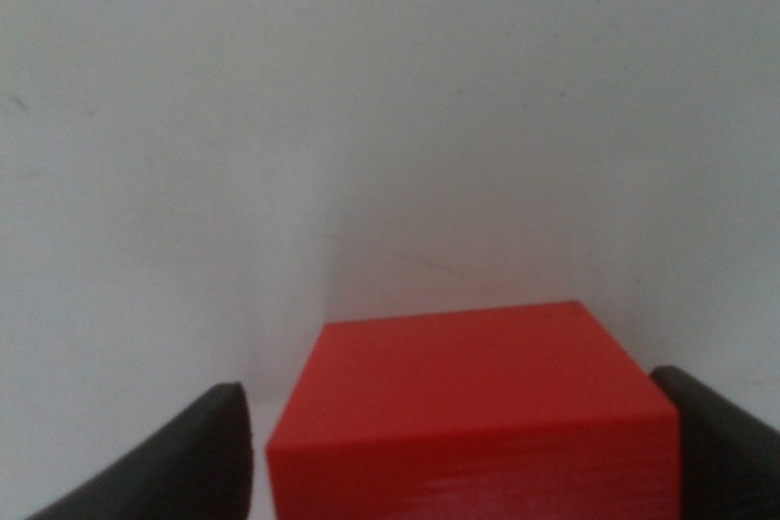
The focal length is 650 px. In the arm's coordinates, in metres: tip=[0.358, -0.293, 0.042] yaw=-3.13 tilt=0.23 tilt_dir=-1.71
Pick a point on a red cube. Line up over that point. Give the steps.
Red cube: at (467, 412)
Where the gripper would land: (459, 420)
Gap right in the image ≈ 0.000 m
Gap up in the image ≈ 0.013 m
Image right, in the arm's axes = (cos(yaw), sin(yaw)) = (cos(-3.13), sin(-3.13)) = (-1.000, -0.012)
Image up, in the arm's axes = (-sin(yaw), cos(yaw)) = (0.012, -1.000)
Move = gap right × image right + gap up × image up = 0.000 × (-1.000, -0.012) + 0.013 × (0.012, -1.000) = (0.000, -0.013) m
Goal = tip + move = (0.358, -0.293) + (0.000, -0.013) = (0.358, -0.306) m
Distance to move = √(0.000² + (-0.013)²) = 0.013 m
Lined up already (within 0.02 m)? 0.013 < 0.02, so yes
